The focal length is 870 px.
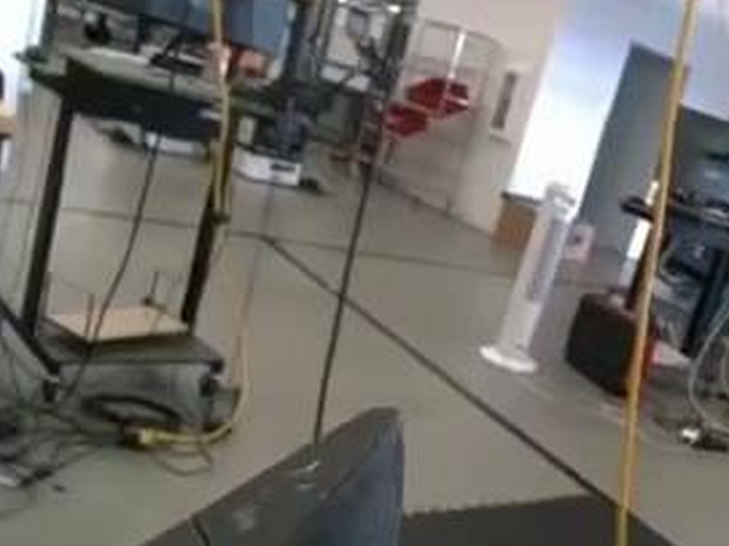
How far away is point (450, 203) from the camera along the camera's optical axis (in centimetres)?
600.6

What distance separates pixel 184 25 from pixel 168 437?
121.2cm

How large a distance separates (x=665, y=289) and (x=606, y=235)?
2.311ft

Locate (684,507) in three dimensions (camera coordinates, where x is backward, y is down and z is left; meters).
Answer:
(-3.141, 0.897, -1.219)

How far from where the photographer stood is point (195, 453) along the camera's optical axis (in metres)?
2.722

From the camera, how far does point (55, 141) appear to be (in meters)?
2.810

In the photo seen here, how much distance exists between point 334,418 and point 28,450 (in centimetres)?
106.0

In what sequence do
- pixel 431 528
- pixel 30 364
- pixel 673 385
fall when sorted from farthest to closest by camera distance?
pixel 673 385 > pixel 30 364 > pixel 431 528

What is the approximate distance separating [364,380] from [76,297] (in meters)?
1.131

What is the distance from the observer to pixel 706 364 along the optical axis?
4.501 m

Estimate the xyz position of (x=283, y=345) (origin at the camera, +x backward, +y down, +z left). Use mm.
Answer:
(-3837, 312, 322)

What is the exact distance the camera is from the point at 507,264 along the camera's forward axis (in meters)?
5.858

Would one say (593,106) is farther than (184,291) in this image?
Yes

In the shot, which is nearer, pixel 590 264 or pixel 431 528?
pixel 431 528

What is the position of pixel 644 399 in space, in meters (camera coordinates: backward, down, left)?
(-4.193, 0.634, -1.403)

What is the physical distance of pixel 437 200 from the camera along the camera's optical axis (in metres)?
6.050

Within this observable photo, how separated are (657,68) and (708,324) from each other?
1.735 meters

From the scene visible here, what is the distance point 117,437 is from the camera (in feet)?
8.906

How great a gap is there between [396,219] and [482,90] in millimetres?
1046

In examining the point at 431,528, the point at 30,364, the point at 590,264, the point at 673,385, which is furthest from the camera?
the point at 590,264

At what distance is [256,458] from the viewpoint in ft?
9.154

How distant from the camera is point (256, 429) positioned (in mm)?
2986

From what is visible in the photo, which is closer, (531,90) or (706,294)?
(706,294)
